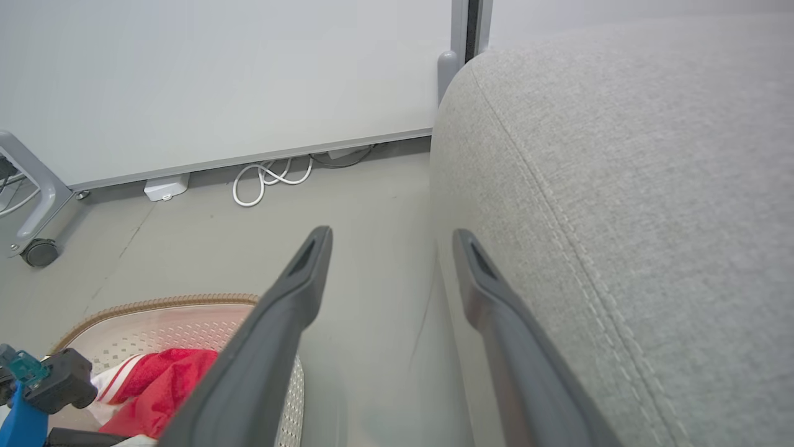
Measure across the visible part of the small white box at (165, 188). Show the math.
Real size ≈ 9.8 cm
Edge pixels: (145, 192), (187, 185)
Apparent size = √((187 - 145)² + (192 - 185)²) = 43 px
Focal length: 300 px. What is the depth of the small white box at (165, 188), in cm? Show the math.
Distance from the camera = focal length · real size / apparent size = 300 · 9.8 / 43 = 68.4 cm
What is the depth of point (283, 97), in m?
0.603
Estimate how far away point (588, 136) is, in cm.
17.3
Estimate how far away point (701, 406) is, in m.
0.090
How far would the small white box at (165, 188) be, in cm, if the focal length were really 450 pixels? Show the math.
Distance from the camera = focal length · real size / apparent size = 450 · 9.8 / 43 = 102.6 cm
